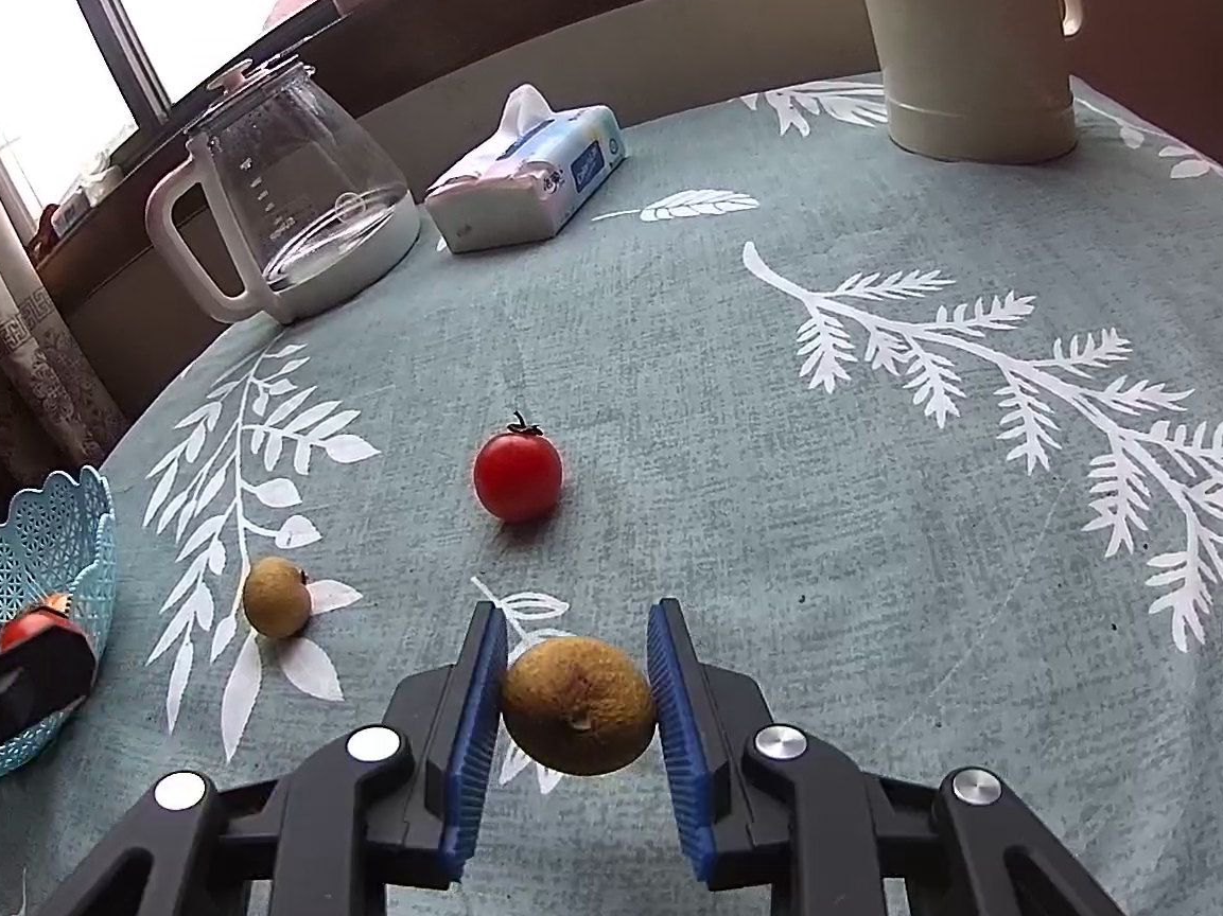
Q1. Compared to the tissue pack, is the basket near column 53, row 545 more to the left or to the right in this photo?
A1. left

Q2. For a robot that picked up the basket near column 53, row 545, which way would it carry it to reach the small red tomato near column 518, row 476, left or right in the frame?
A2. right

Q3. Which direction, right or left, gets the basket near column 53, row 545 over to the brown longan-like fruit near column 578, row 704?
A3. right

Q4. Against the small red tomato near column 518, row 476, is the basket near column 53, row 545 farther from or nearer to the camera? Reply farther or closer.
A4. farther

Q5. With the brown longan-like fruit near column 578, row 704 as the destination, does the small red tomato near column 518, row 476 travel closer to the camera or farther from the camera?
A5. closer

